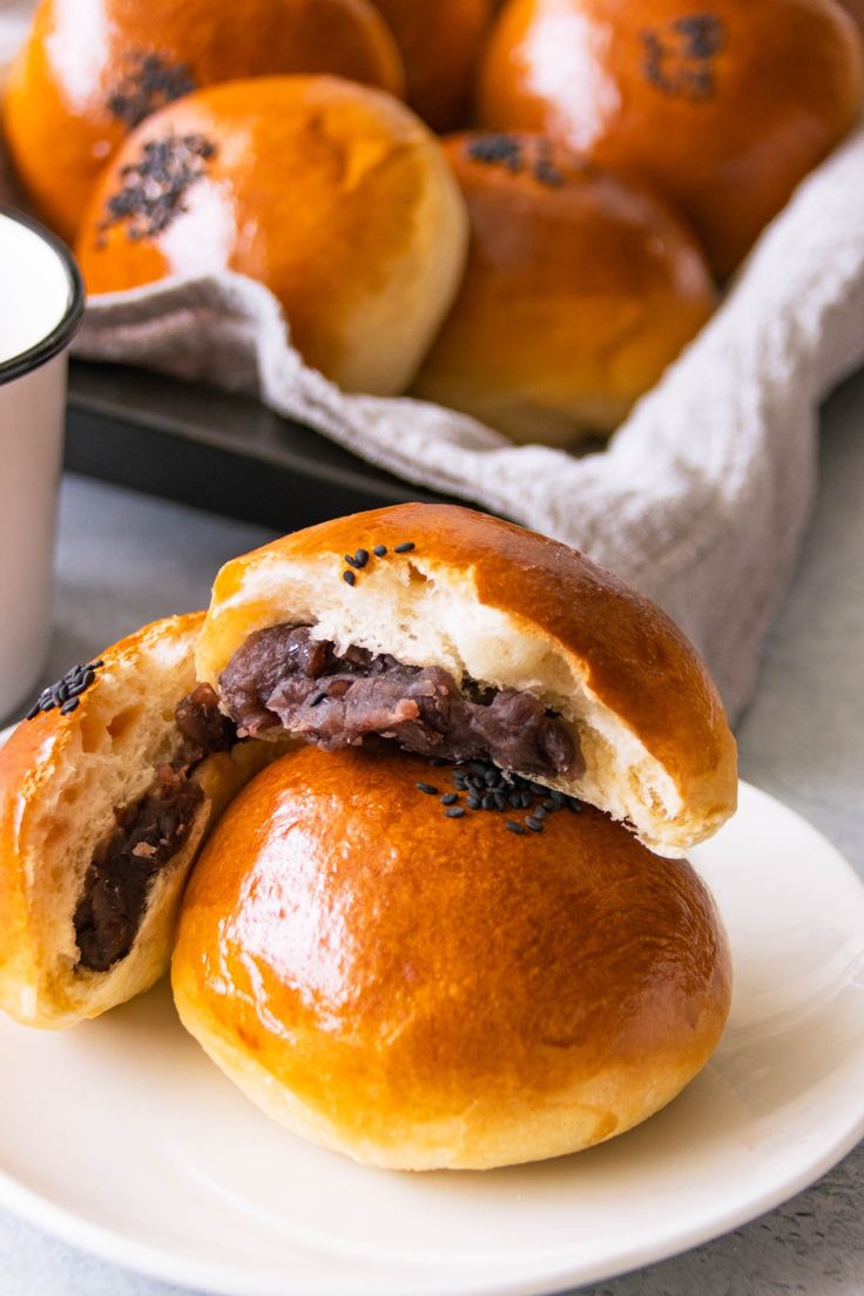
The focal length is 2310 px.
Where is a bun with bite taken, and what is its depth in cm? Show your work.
Position in the image: (473, 663)
Opposite edges: (216, 582), (734, 742)
Size in pixels = sqrt((734 - 216)**2 + (742 - 582)**2) = 542 px
Actual size ~ 8.3 cm
Depth = focal length * actual size / size in pixels = 2310 * 8.3 / 542 = 35.4 cm
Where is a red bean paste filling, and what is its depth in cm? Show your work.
Position in the image: (387, 706)
Opposite edges: (227, 669), (576, 747)
Size in pixels = sqrt((576 - 227)**2 + (747 - 669)**2) = 358 px
Actual size ~ 5.6 cm
Depth = focal length * actual size / size in pixels = 2310 * 5.6 / 358 = 36.1 cm
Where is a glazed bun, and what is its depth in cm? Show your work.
Position in the image: (445, 970)
Opposite edges: (184, 915), (721, 1024)
Size in pixels = sqrt((721 - 184)**2 + (1024 - 915)**2) = 548 px
Actual size ~ 8.2 cm
Depth = focal length * actual size / size in pixels = 2310 * 8.2 / 548 = 34.6 cm
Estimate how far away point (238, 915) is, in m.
0.355
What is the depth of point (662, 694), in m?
0.347
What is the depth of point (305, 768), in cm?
36.8
